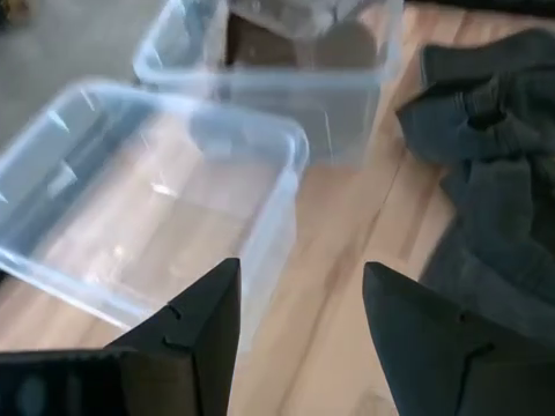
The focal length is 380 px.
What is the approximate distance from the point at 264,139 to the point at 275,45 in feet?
0.562

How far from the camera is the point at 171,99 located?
361 millimetres

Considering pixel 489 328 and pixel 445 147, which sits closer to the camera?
pixel 489 328

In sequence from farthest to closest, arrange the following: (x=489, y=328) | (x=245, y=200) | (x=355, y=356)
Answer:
(x=245, y=200) > (x=355, y=356) > (x=489, y=328)

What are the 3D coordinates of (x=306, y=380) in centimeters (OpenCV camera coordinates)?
(2.7, 15.8, 34.0)

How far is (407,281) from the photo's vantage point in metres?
0.091

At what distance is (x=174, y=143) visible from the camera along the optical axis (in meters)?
0.518

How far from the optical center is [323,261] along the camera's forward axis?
40.0 cm

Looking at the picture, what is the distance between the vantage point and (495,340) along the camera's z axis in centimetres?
6.4

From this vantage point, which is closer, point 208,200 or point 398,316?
point 398,316

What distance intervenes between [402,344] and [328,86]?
292 millimetres

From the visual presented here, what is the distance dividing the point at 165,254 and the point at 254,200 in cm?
12.1

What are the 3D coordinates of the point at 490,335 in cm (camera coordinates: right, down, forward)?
(3.7, 2.2, 6.5)

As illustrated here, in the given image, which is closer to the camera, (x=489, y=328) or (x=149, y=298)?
(x=489, y=328)

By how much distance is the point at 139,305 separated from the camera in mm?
395

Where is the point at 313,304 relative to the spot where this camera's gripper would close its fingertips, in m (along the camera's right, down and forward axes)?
(0.028, 0.077, 0.267)

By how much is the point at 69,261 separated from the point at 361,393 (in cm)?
35.1

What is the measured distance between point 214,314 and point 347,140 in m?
0.372

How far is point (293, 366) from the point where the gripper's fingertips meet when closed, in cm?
27.0

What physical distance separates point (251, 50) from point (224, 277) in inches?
15.77

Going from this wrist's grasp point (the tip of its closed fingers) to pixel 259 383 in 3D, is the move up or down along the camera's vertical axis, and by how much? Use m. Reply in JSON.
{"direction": "down", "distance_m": 0.142}

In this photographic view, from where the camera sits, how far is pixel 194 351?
60mm

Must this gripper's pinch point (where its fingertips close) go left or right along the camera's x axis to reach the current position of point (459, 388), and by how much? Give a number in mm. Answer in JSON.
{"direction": "right", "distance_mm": 22}

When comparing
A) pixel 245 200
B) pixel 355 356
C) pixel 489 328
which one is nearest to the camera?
pixel 489 328

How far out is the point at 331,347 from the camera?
1.159 ft

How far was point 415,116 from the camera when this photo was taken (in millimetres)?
419

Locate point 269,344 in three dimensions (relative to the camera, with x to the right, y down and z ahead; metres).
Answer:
(-0.008, 0.132, 0.360)
